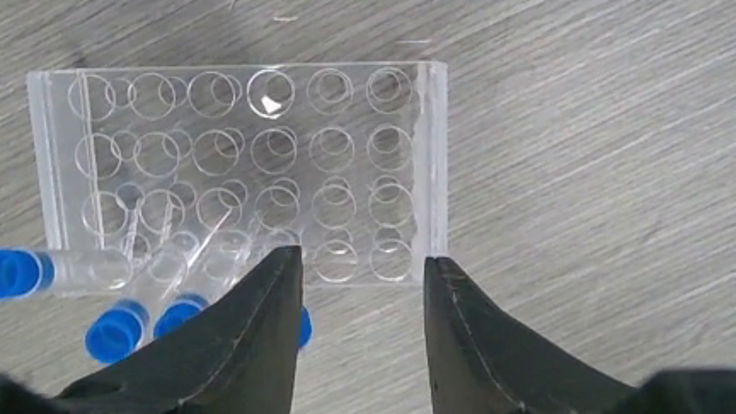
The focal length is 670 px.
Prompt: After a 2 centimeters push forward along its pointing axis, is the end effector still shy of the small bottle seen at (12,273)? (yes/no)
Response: No.

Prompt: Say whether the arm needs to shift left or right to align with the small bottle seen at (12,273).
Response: left

